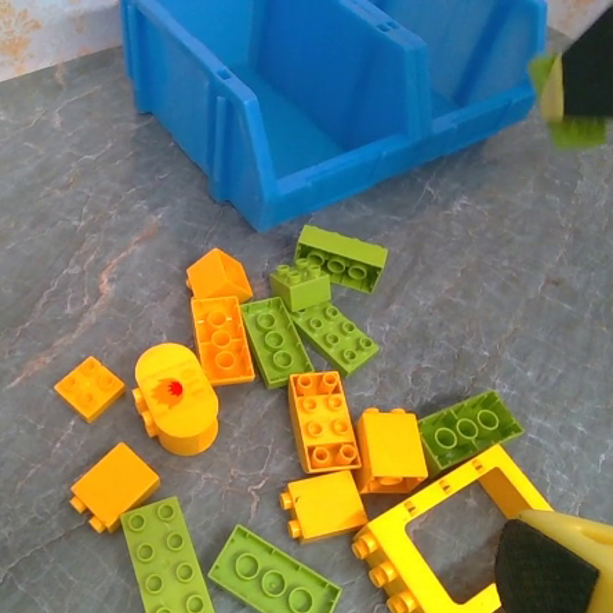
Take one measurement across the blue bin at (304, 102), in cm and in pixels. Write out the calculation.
Real size ≈ 32.8 cm
Edge pixels: (155, 115), (525, 115)
Size in the image = 525 - 155 = 370 px
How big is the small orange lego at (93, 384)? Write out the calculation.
Real size ≈ 3.1 cm
Edge pixels: (72, 406), (108, 370)
Size in the image = √((108 - 72)² + (406 - 370)²) = 51 px
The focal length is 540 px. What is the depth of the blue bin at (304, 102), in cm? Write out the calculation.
Distance = focal length × real size / size in the image = 540 × 32.8 / 370 = 47.9 cm
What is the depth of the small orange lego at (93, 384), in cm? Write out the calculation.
Distance = focal length × real size / size in the image = 540 × 3.1 / 51 = 32.8 cm
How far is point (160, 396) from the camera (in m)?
0.315
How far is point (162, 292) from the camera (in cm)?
39.7
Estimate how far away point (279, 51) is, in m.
0.504
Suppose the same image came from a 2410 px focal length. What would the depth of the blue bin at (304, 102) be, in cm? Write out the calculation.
Distance = focal length × real size / size in the image = 2410 × 32.8 / 370 = 213.6 cm
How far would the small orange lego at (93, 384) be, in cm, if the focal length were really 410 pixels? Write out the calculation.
Distance = focal length × real size / size in the image = 410 × 3.1 / 51 = 24.9 cm
